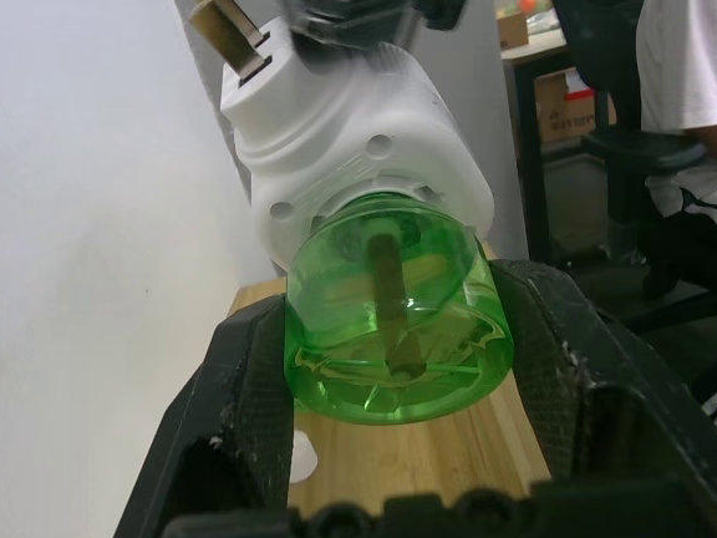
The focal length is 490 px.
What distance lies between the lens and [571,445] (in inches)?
2.64

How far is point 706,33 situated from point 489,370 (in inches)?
38.26

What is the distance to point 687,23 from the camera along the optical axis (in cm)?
79.2

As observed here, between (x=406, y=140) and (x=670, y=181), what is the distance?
104.0 centimetres

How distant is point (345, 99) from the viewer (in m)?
0.105

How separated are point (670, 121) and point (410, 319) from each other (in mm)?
1014

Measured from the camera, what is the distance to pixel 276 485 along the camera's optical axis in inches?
3.03

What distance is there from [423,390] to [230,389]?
42mm

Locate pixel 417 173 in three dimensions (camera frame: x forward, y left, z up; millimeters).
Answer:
(108, -13, 21)

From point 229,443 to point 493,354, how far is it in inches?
1.96

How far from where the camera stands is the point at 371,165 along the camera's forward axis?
0.350ft

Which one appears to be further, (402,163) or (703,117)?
(703,117)

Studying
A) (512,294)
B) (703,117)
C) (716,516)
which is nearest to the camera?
(716,516)

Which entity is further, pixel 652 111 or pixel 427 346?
pixel 652 111

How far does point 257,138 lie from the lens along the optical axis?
108 millimetres

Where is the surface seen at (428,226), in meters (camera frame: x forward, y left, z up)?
(0.098, -0.014, 0.009)

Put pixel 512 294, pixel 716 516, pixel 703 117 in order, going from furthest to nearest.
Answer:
pixel 703 117
pixel 512 294
pixel 716 516

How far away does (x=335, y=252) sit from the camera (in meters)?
0.097

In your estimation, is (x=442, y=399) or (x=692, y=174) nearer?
(x=442, y=399)

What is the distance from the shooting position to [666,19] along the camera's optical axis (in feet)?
2.707

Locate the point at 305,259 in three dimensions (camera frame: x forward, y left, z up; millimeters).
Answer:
(100, 11, 2)

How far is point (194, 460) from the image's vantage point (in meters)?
0.062
